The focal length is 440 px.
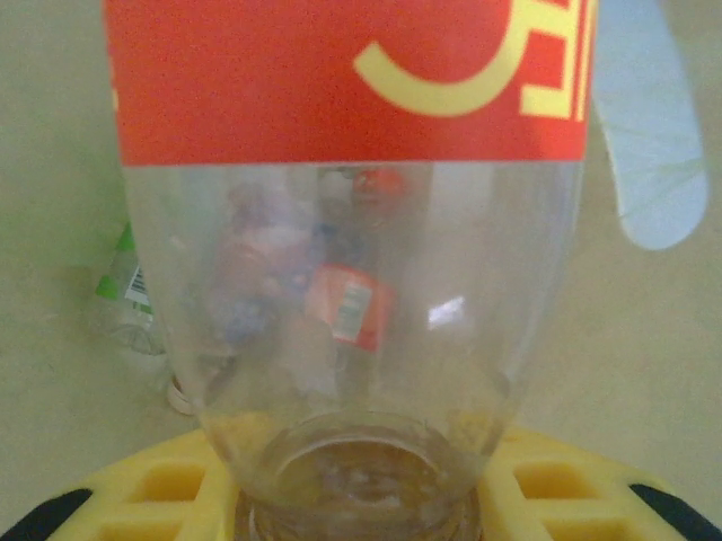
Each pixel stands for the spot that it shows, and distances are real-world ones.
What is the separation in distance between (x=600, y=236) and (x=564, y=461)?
10.0cm

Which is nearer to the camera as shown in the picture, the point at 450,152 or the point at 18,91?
the point at 450,152

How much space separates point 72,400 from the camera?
0.955ft

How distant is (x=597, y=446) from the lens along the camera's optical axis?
0.143 m

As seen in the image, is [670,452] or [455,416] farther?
[670,452]

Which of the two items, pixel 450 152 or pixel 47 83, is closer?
pixel 450 152

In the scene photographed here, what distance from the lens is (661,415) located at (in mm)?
130

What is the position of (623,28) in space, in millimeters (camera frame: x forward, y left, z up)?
(123, -75, 68)

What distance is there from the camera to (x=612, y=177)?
13.8 cm

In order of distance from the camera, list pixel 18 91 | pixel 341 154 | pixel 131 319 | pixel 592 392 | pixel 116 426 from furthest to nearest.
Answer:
1. pixel 116 426
2. pixel 131 319
3. pixel 18 91
4. pixel 592 392
5. pixel 341 154

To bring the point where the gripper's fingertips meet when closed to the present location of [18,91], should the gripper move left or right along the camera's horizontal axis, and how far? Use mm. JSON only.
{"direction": "left", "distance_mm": 141}

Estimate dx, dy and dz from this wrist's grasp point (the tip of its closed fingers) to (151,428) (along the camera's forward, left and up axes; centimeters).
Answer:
(23.4, 15.2, -8.2)

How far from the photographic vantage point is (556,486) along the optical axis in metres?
0.065

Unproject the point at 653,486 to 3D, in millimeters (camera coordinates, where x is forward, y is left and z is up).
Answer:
(61, -42, -30)

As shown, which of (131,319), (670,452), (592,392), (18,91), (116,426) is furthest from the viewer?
(116,426)

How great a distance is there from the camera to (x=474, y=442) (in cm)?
6.3

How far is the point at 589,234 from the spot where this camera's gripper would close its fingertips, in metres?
0.107

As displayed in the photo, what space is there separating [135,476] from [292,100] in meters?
0.058

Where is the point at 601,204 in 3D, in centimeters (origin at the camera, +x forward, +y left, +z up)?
(14.2, -8.0, 2.2)

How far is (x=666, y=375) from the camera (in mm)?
131

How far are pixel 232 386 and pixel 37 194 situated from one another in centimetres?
21.9

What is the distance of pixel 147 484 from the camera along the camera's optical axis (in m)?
0.064

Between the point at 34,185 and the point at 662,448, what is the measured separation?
277mm

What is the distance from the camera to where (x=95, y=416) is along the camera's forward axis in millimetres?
305

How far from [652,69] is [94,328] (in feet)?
1.026

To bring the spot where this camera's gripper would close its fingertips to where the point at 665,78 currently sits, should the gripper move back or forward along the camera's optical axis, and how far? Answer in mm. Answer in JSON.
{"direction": "forward", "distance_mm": 26}

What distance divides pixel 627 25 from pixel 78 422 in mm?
361
